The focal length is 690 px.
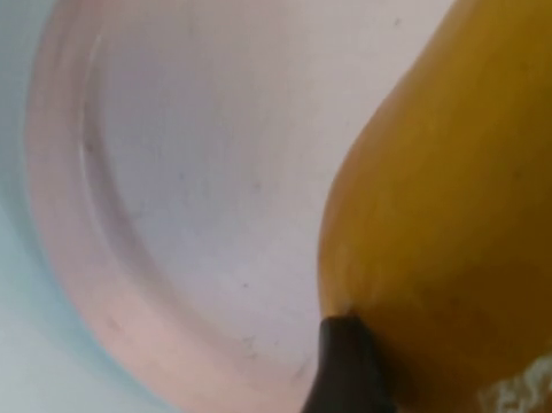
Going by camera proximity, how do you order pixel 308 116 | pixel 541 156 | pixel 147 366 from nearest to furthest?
pixel 541 156 → pixel 308 116 → pixel 147 366

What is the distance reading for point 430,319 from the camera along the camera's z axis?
0.315 ft

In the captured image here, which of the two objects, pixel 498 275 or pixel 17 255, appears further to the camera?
pixel 17 255

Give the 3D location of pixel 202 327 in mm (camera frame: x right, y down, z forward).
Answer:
(-25, 42, 235)

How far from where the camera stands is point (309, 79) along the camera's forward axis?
0.207 meters

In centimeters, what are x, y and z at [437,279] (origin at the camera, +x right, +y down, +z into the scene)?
(2.2, 1.0, 9.4)

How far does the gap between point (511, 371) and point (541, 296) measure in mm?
12

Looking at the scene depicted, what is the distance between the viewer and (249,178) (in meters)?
0.218

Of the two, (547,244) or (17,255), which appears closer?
(547,244)

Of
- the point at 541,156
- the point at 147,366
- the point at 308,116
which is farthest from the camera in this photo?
the point at 147,366

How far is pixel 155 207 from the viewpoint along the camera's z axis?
0.225 meters

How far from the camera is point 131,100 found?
21.4 cm

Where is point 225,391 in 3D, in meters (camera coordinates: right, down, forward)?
(-0.017, 0.063, 0.234)

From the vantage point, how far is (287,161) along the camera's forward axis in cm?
21.5

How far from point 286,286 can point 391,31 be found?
87mm

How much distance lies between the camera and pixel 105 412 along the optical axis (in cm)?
25.6

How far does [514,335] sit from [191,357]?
0.517 feet

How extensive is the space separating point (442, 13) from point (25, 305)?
0.170 m

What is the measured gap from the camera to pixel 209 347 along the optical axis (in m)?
0.237

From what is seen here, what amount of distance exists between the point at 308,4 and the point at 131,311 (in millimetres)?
112

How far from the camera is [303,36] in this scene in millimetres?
203

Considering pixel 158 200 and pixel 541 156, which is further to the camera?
pixel 158 200

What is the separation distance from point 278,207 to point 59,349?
0.100 metres
